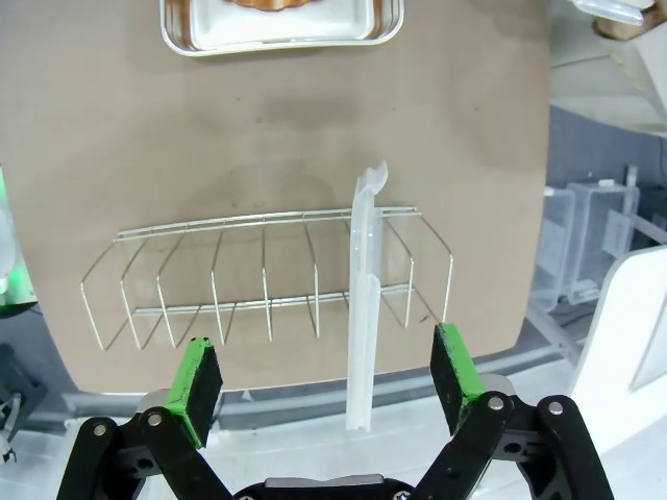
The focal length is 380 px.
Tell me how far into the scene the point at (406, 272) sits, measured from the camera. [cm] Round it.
The depth is 40 cm.
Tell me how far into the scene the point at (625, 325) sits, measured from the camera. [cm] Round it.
The depth is 52 cm.
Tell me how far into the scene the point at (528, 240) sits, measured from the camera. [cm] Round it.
The depth is 41 cm.
